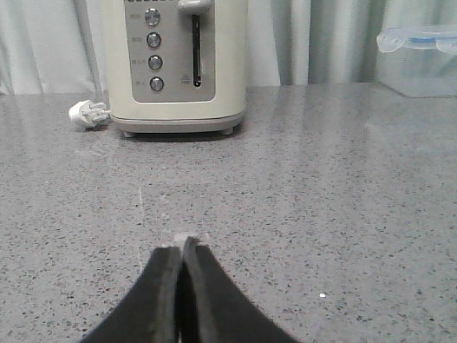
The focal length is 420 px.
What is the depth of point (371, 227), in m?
0.281
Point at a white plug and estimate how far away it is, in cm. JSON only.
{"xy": [86, 115], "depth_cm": 49.0}
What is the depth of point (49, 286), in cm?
24.3
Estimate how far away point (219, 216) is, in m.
0.304
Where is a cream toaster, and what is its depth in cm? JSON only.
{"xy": [177, 56], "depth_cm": 40.7}
